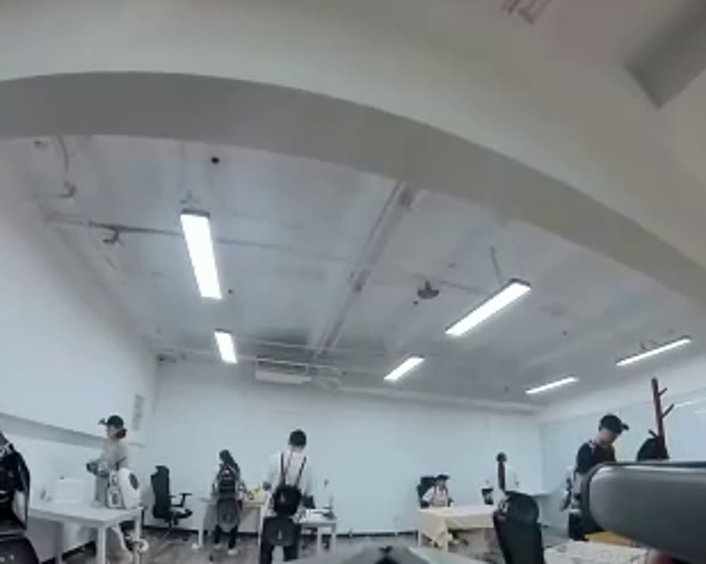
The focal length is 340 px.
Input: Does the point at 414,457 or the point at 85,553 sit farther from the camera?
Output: the point at 414,457
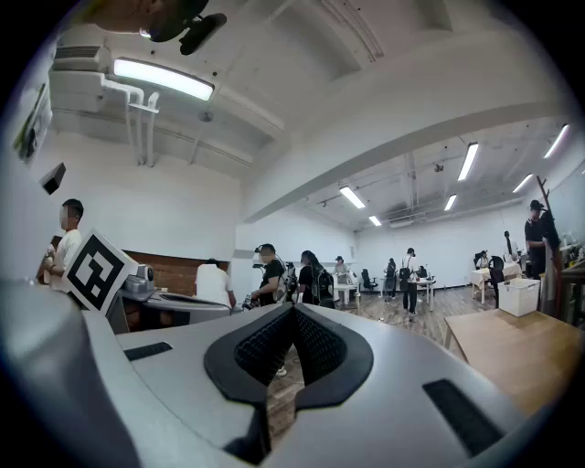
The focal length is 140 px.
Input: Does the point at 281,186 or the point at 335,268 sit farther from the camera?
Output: the point at 335,268
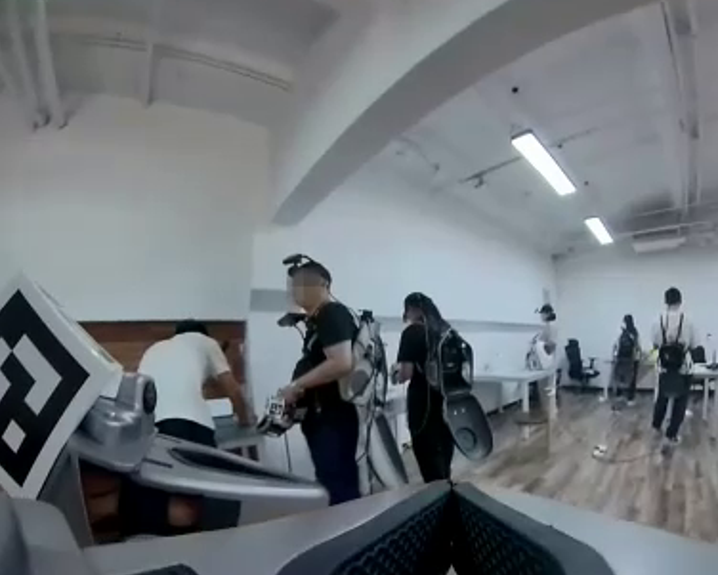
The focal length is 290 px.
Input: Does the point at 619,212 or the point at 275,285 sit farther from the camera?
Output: the point at 619,212
